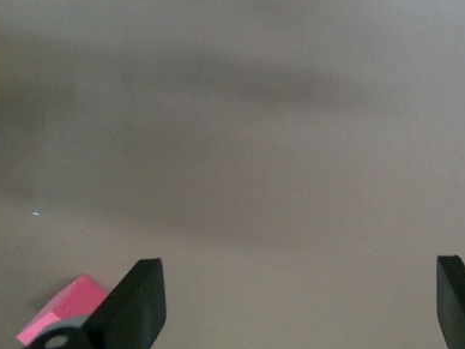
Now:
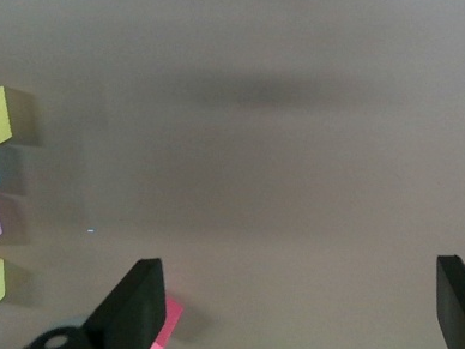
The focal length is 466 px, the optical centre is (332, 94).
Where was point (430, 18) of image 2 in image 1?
[419, 54]
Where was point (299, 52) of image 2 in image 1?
[284, 66]
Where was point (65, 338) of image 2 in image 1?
on the gripper
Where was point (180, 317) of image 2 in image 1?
hidden
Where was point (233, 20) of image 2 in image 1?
[222, 23]
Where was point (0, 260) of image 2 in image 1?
out of view
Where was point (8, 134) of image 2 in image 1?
out of view
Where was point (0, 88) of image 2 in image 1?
out of view
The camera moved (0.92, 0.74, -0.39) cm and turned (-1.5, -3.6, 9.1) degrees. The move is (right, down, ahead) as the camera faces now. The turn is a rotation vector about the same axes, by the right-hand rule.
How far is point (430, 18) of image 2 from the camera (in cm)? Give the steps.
In image 1: (419, 54)
Lens distortion: small
Without the rotation = (419, 54) rotated by (1.5, 3.6, -9.1) degrees = (441, 25)
Parallax in x = 441 − 430 = 11 px
Pixels from centre = 441 − 332 = 109 px
Depth = (focal length × move right − pixels from centre × move ahead) ÷ parallax = (466 × 0.92 − 109 × (-0.39)) ÷ 11 = (428.72 − (-42.51)) ÷ 11 = 471.23 ÷ 11 = 42.8 cm
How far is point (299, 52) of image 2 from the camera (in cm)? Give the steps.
In image 1: (284, 66)
Lens distortion: small
Without the rotation = (284, 66) rotated by (1.5, 3.6, -9.1) degrees = (308, 60)
Parallax in x = 308 − 299 = 9 px, too small to triangulate
Estimated depth ≈ 44.5 cm
